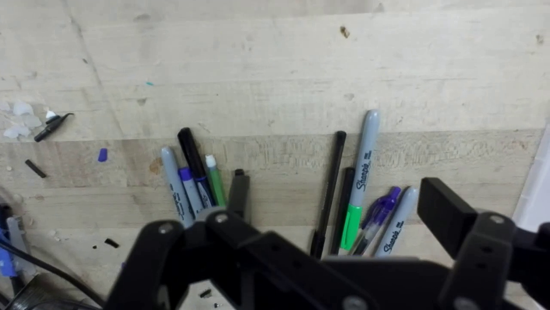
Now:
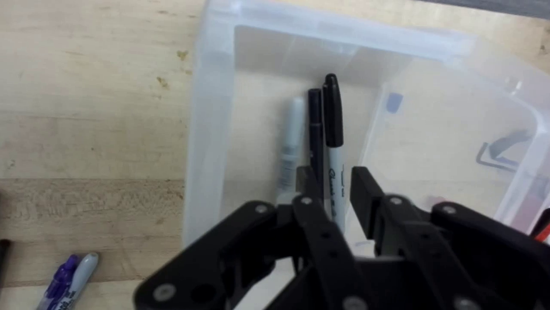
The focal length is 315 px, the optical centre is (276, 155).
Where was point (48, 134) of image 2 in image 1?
[434, 93]
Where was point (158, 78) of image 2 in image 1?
[537, 36]
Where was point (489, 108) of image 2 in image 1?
out of view
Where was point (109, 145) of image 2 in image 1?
[477, 100]
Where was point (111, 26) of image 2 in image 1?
out of view
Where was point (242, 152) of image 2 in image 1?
out of view
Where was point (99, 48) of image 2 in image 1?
[496, 15]
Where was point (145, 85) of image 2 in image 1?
[523, 43]
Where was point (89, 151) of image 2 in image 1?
[460, 106]
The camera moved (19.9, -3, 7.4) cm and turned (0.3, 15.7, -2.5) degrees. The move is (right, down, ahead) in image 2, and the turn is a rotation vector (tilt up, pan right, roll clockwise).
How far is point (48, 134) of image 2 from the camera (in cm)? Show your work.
Same point in image 1: (434, 93)
Lens distortion: small
Without the rotation = (434, 93) rotated by (-0.3, -15.7, 2.5) degrees = (339, 105)
Parallax in x = 339 - 48 = 291 px
Pixels from centre = 339 - 276 = 63 px
Depth = (focal length · move right - pixels from centre · move ahead) / parallax = (315 · 19.9 - 63 · 7.4) / 291 = (6268.5 - 466.2) / 291 = 5802.3 / 291 = 19.9 cm
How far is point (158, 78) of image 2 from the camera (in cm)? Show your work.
Same point in image 1: (537, 36)
Lens distortion: small
Without the rotation = (537, 36) rotated by (-0.3, -15.7, 2.5) degrees = (419, 65)
Parallax in x = 419 - 158 = 261 px
Pixels from centre = 419 - 276 = 143 px
Depth = (focal length · move right - pixels from centre · move ahead) / parallax = (315 · 19.9 - 143 · 7.4) / 261 = (6268.5 - 1058.2) / 261 = 5210.3 / 261 = 20.0 cm
